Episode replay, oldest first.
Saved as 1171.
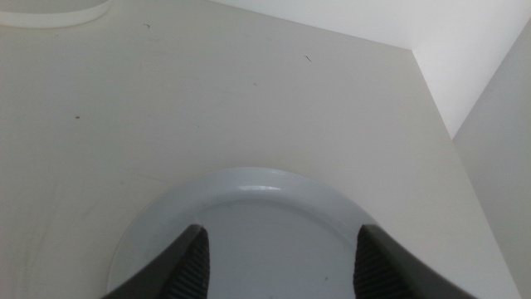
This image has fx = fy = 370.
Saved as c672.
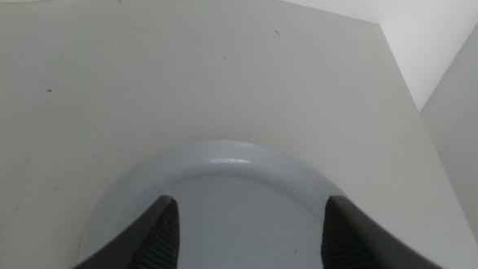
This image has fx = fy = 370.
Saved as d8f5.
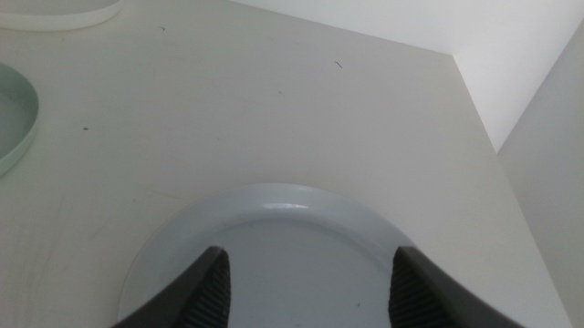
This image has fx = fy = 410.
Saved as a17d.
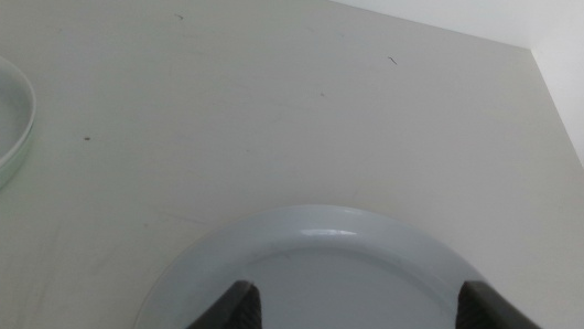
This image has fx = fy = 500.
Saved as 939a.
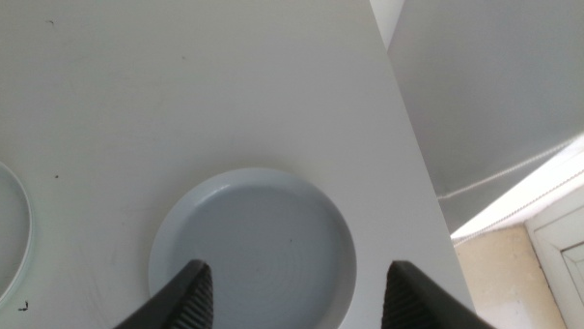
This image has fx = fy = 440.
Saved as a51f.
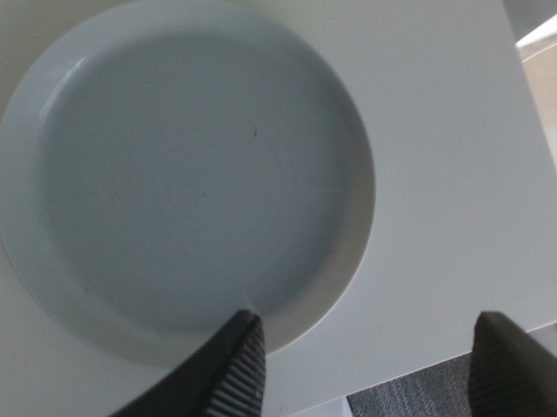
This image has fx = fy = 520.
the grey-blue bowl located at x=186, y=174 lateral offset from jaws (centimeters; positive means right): -8.9
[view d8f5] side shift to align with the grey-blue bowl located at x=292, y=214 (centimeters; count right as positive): -0.7
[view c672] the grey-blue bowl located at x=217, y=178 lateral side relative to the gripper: left
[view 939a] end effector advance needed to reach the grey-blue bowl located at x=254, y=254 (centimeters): 26.3
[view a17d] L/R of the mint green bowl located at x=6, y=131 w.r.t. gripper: left
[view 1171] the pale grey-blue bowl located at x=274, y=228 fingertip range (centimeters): 15.6
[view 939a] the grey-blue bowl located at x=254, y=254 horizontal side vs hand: left
